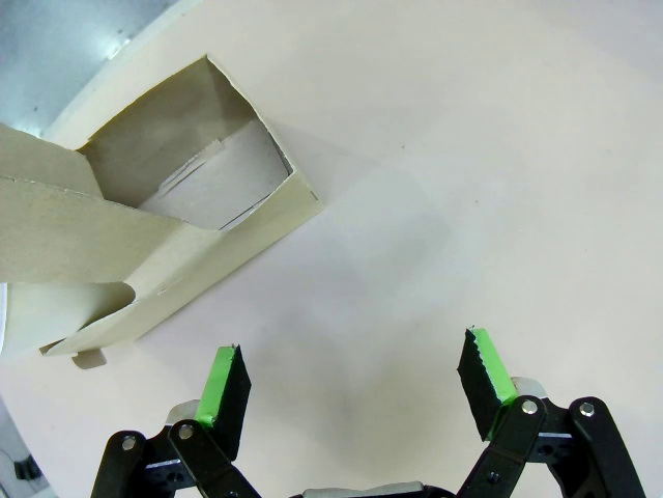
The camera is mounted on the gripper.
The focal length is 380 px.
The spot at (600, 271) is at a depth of 215 mm.
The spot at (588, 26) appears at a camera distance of 221 mm.
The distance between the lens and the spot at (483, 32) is 235 mm.
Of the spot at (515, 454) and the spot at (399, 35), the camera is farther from the spot at (399, 35).
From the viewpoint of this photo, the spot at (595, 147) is 219 mm away.
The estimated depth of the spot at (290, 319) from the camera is 245 mm.
